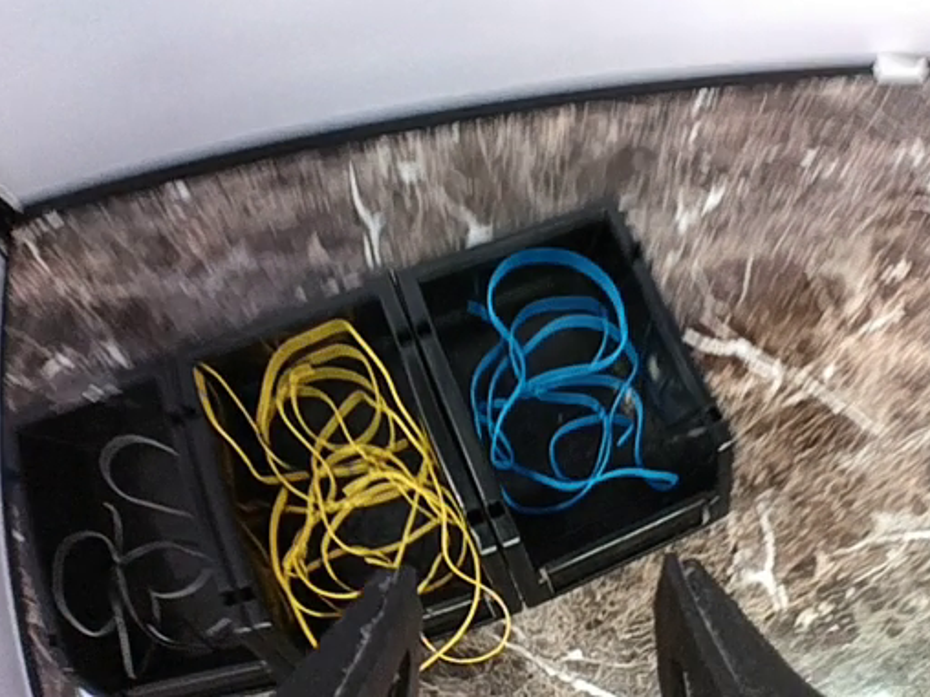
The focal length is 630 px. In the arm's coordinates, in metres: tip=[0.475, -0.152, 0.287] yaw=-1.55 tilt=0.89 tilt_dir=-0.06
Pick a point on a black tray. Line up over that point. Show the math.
Black tray: at (542, 568)
Going straight down, the gripper lands at: (499, 568)
Error right in the image ~ 0.021 m
Error up in the image ~ 0.000 m
Image right, in the arm's axes = (cos(yaw), sin(yaw)) = (cos(-1.55), sin(-1.55)) = (0.021, -1.000)
Image up, in the arm's axes = (-sin(yaw), cos(yaw)) = (1.000, 0.021)
Move = error right * image right + error up * image up = 0.021 * (0.021, -1.000) + 0.000 * (1.000, 0.021) = (0.000, -0.021) m
Goal = tip + move = (0.475, -0.152) + (0.000, -0.021) = (0.475, -0.173) m
Distance to move = sqrt(0.000**2 + (-0.021)**2) = 0.021 m
Already lined up (within 0.02 m)? 0.021 >= 0.02, so no
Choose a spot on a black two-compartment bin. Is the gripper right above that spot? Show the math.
Black two-compartment bin: at (143, 615)
Going straight down, the gripper lands at: (499, 568)
Error right in the image ~ -0.207 m
Error up in the image ~ -0.050 m
Image right, in the arm's axes = (cos(yaw), sin(yaw)) = (cos(-1.55), sin(-1.55)) = (0.021, -1.000)
Image up, in the arm's axes = (-sin(yaw), cos(yaw)) = (1.000, 0.021)
Move = error right * image right + error up * image up = -0.207 * (0.021, -1.000) + (-0.050) * (1.000, 0.021) = (-0.054, 0.206) m
Goal = tip + move = (0.475, -0.152) + (-0.054, 0.206) = (0.421, 0.054) m
Distance to move = sqrt((-0.054)**2 + 0.206**2) = 0.213 m
Lined up (within 0.02 m)? 0.213 >= 0.02, so no
